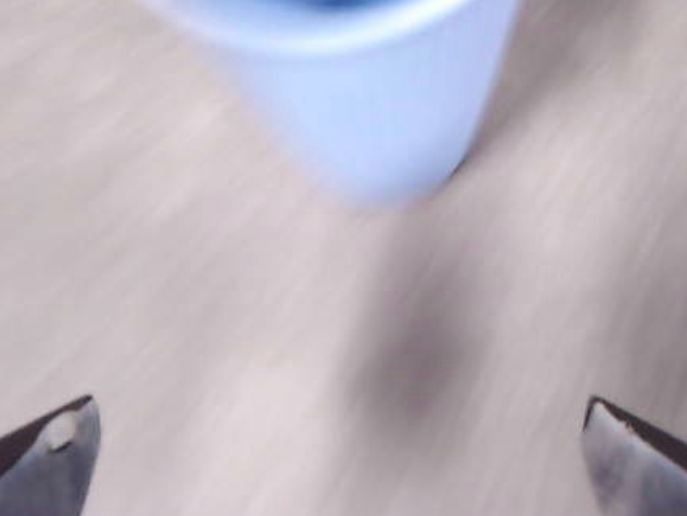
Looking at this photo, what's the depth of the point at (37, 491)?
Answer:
about 9.0 cm
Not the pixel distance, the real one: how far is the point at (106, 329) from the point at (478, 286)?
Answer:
about 11.8 cm
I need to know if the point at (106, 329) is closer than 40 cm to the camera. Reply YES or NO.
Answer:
YES
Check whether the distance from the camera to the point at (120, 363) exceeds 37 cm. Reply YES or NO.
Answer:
NO
